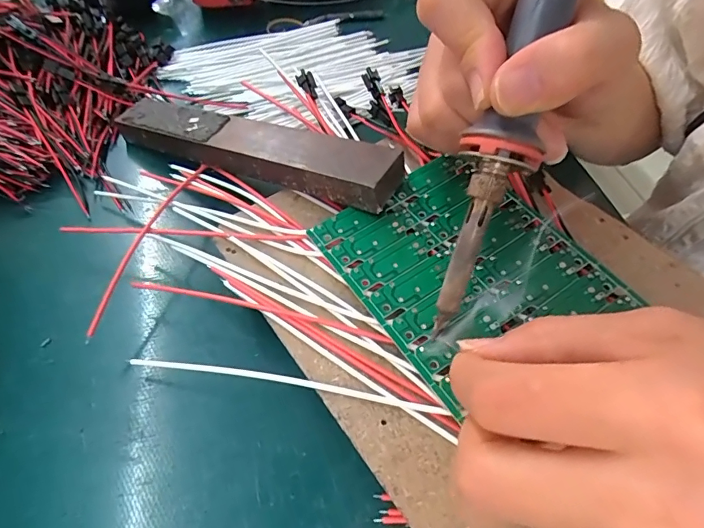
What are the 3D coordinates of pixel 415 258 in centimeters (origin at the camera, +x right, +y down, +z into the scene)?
(2.6, -0.2, 19.7)

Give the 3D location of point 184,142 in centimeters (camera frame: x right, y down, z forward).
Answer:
(-9.5, -6.9, 24.6)

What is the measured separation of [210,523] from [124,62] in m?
0.305

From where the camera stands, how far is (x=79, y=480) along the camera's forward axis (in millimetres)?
174

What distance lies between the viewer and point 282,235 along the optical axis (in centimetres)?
21.3

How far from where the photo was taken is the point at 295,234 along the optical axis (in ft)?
0.694

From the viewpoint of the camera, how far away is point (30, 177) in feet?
0.814

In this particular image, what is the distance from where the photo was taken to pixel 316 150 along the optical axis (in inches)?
8.48

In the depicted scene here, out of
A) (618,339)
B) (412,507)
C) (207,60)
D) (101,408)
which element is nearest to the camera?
(618,339)

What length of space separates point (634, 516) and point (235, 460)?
0.138m

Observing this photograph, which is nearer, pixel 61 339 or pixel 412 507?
pixel 412 507

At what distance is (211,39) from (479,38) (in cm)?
26.0

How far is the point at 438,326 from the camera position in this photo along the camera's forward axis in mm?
176

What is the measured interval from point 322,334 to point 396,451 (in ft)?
0.172

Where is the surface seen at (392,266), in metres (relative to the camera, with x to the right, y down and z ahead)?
(0.016, 0.001, 0.194)

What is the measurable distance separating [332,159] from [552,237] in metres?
0.103

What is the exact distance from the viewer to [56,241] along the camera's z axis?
0.237 m

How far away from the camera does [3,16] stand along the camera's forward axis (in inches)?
10.77

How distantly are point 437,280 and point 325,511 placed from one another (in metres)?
0.101

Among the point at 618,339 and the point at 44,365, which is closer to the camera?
the point at 618,339

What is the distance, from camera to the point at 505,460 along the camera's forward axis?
11.9 cm

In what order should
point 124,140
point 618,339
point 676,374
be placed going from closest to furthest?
point 676,374 < point 618,339 < point 124,140

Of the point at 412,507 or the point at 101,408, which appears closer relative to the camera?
the point at 412,507
